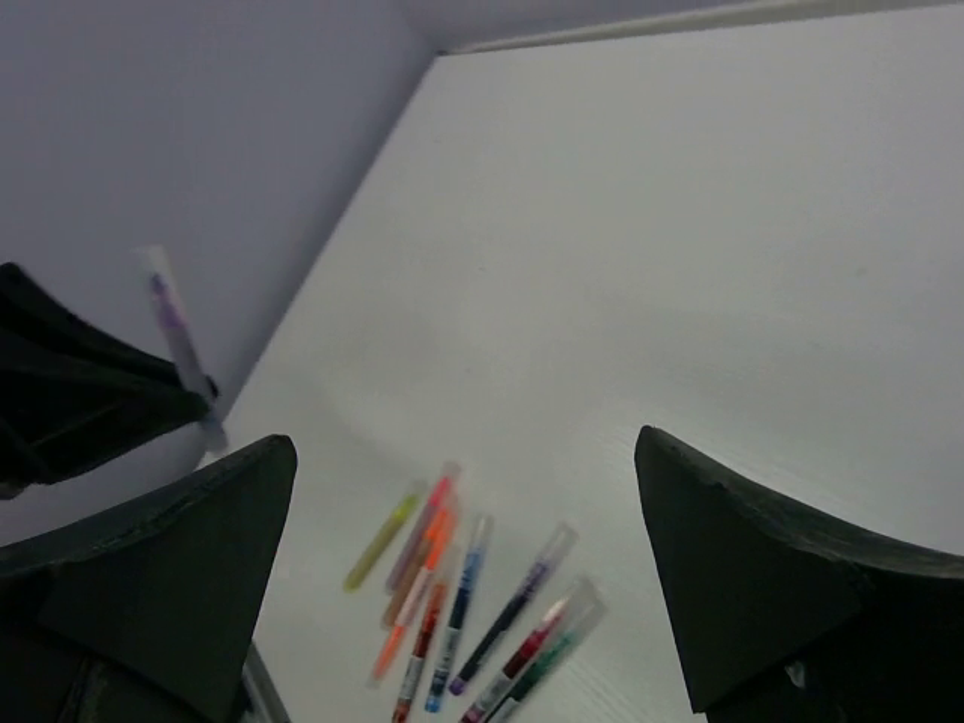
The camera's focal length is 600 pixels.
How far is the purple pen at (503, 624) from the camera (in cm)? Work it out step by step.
True span ≈ 13.9 cm
Edges: (457, 694), (570, 527)
Apparent span = √((570 − 457)² + (694 − 527)²) = 202 px
Distance = focal length × true span / apparent span = 600 × 13.9 / 202 = 41.3 cm
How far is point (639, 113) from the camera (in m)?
0.521
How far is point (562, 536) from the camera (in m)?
0.403
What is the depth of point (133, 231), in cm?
70.6
